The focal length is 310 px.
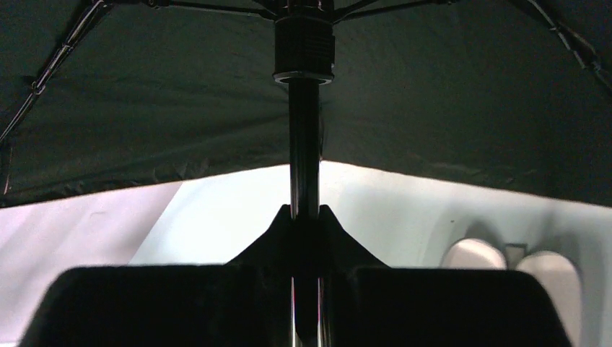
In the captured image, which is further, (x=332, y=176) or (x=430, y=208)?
(x=332, y=176)

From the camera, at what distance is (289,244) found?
9.4 cm

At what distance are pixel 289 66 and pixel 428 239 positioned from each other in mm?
411

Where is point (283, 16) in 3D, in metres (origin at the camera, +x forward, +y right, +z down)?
(0.103, -0.008, -0.053)

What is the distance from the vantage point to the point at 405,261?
448 millimetres

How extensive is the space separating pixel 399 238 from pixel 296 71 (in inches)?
16.37

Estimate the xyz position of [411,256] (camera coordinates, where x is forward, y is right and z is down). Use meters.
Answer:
(0.448, 0.148, 0.118)

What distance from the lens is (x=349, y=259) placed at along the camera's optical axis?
0.269 ft

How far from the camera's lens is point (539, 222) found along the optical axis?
39.4 centimetres

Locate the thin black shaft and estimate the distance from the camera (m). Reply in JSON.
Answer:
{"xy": [304, 144], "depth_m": 0.108}

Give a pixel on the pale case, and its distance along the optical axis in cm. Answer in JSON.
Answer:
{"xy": [473, 256], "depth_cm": 40.3}

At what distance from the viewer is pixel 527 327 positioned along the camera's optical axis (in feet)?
0.107

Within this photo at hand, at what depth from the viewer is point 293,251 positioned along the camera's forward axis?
89 mm

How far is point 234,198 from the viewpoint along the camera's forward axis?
27.63 inches

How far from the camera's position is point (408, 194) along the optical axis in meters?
0.502

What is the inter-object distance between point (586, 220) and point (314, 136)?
0.431 metres

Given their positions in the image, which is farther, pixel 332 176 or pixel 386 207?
pixel 332 176

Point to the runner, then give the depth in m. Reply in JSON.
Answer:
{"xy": [304, 47], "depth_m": 0.102}

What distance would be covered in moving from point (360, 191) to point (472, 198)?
17.8 centimetres
